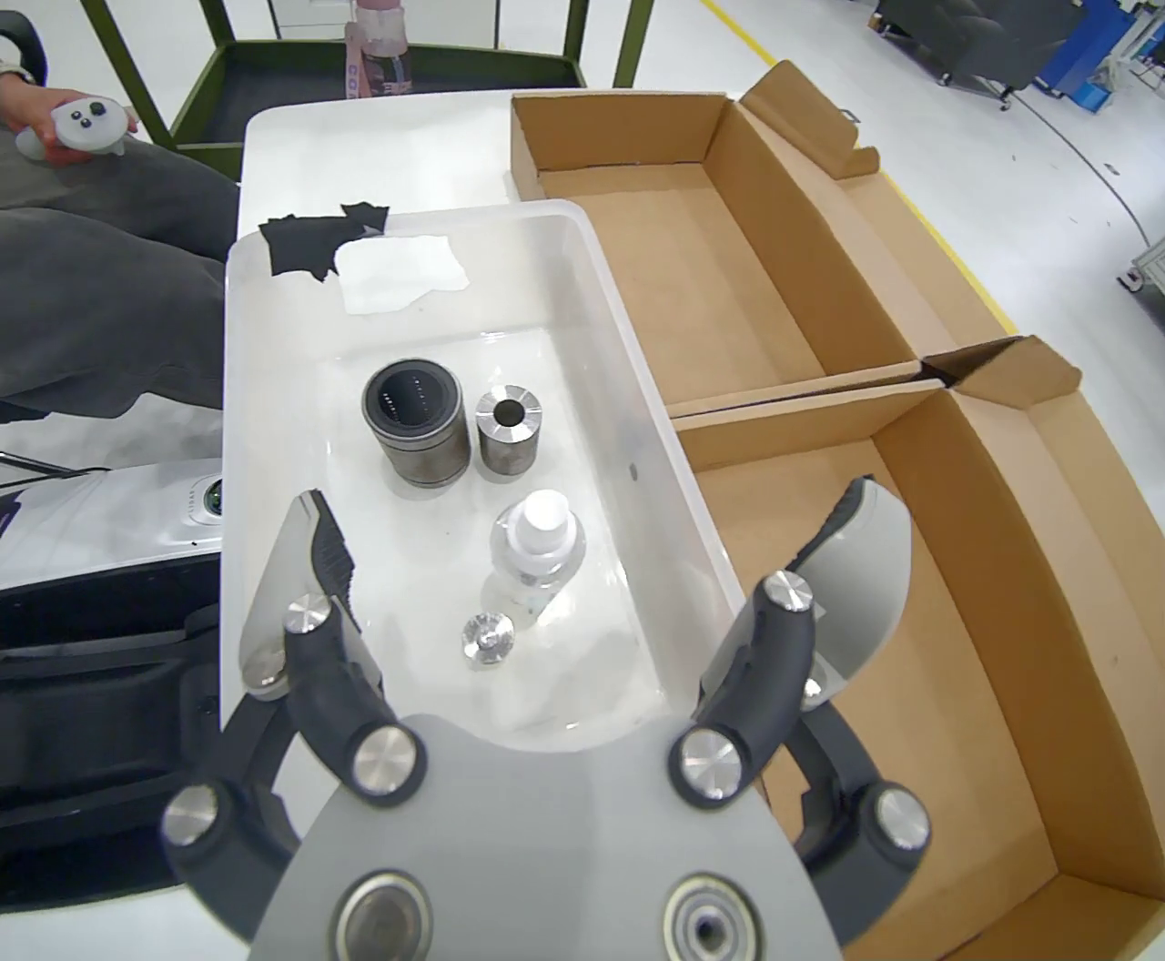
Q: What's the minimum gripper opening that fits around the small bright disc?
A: 2.5cm
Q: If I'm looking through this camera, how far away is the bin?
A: 22.2cm
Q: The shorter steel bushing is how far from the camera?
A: 26.5cm
